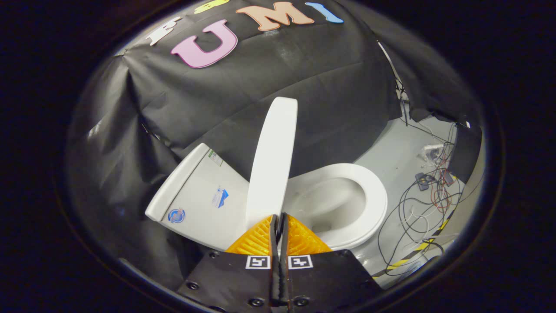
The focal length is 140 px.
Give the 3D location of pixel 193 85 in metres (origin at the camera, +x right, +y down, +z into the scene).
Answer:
(-0.392, -0.393, 0.454)

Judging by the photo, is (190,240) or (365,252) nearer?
(190,240)

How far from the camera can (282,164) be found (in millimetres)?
128

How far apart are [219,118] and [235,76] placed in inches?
9.01

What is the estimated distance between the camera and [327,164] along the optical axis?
837 millimetres

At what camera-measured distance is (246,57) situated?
1.420ft

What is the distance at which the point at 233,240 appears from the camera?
34.8cm

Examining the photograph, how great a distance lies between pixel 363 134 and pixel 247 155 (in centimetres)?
70.3

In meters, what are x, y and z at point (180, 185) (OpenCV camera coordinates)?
(-0.261, 0.070, 0.297)

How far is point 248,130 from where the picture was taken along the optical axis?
0.636 m

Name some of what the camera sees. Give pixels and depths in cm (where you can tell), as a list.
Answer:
- yellow-and-black striped tape [417, 250]
- bowl [325, 204]: 47.8 cm
- seat ring [375, 191]
- tank [195, 195]: 32.4 cm
- grey floor [399, 148]: 73.8 cm

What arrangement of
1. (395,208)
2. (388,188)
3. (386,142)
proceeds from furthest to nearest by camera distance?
(386,142), (388,188), (395,208)

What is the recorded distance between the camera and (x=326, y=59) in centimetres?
48.2

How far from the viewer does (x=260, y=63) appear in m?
0.464

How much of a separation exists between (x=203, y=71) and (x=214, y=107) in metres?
0.214

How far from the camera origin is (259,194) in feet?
0.427

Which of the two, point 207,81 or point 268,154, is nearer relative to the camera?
point 268,154

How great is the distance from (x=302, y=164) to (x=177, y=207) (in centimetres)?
65.9
